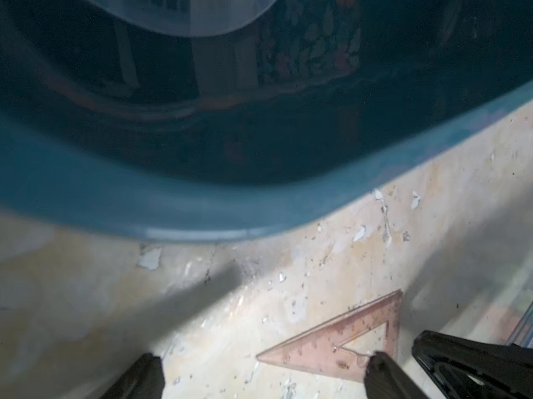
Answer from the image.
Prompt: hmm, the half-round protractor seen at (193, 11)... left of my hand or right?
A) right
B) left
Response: B

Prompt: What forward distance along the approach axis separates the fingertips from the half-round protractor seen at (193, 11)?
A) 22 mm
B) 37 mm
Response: B

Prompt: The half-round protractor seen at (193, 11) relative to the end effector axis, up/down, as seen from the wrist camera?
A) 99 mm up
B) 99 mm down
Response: A

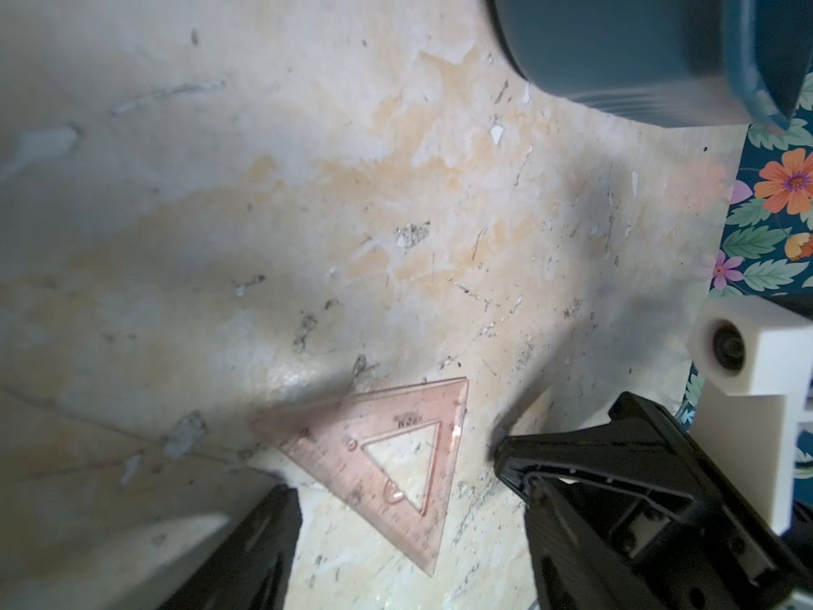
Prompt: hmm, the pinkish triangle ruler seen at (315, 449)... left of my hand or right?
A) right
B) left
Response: B

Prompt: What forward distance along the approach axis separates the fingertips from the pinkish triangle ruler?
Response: 7 mm.

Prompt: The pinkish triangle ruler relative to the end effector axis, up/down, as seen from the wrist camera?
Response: 10 mm up.

